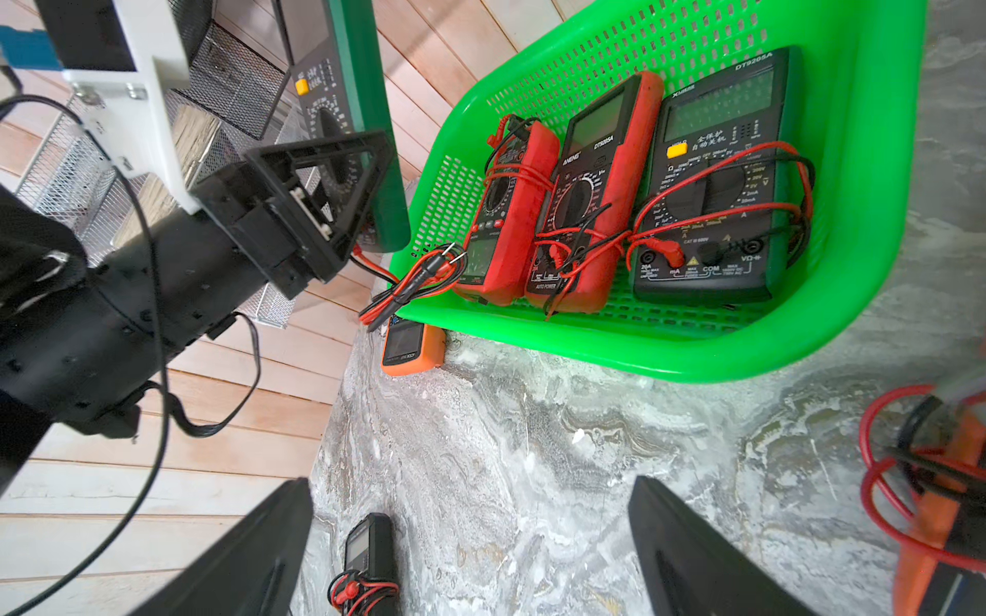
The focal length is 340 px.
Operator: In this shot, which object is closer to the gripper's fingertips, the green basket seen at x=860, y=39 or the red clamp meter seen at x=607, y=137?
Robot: green basket
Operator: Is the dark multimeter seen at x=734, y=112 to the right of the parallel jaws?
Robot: Yes.
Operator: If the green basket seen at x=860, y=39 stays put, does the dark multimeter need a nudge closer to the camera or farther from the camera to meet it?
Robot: closer
